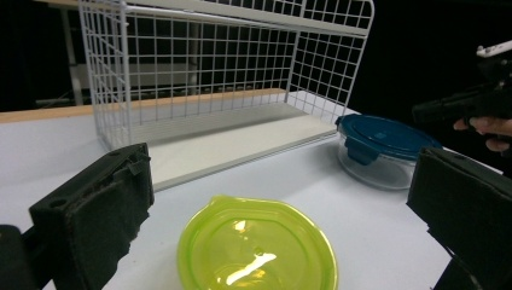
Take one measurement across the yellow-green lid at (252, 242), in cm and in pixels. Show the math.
Real size ≈ 10.3 cm
Opposite edges: (179, 242), (329, 242)
Apparent size = 329 - 179 = 150 px
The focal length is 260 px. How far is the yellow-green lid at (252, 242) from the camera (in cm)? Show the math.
Depth = focal length · real size / apparent size = 260 · 10.3 / 150 = 17.9 cm
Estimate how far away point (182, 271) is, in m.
0.15
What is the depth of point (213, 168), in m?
0.34
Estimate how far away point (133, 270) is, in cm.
20.9
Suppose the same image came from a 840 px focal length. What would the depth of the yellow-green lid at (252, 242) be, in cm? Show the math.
Depth = focal length · real size / apparent size = 840 · 10.3 / 150 = 57.7 cm
